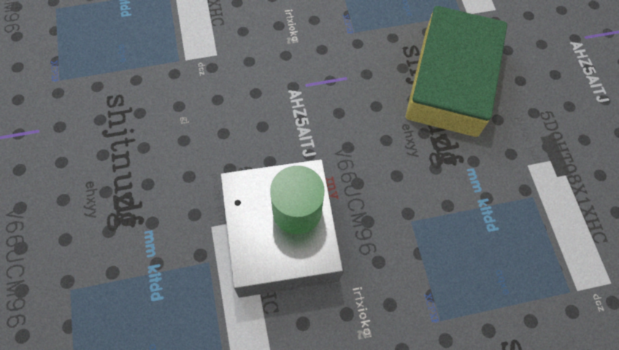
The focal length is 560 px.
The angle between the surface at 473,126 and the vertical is 0 degrees.
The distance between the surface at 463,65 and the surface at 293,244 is 21.7 cm.
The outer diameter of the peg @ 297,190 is 3.9 cm.
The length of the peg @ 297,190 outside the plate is 4.2 cm.
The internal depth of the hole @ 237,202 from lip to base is 0.8 cm.
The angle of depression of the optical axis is 67 degrees.
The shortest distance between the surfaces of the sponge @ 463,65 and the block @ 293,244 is 9.7 cm.
